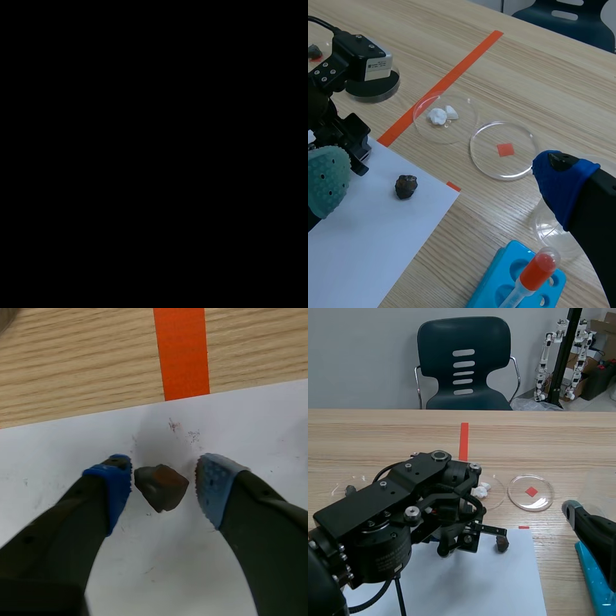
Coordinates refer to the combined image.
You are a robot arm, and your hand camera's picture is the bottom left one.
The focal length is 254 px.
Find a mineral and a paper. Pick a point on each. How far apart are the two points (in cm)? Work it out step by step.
Mineral: pixel (160, 488), depth ≈ 12.3 cm
Paper: pixel (31, 493), depth ≈ 13.6 cm
Gap in the image plane ≈ 6.8 cm
Depth gap = 13.6 − 12.3 = 1.3 cm
Total distance = √(gap in the image plane² + depth gap²) = √(6.8² + 1.3²) = 6.9 cm
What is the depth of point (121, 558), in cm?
15.0
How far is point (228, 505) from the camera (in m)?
0.11
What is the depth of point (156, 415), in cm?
11.6
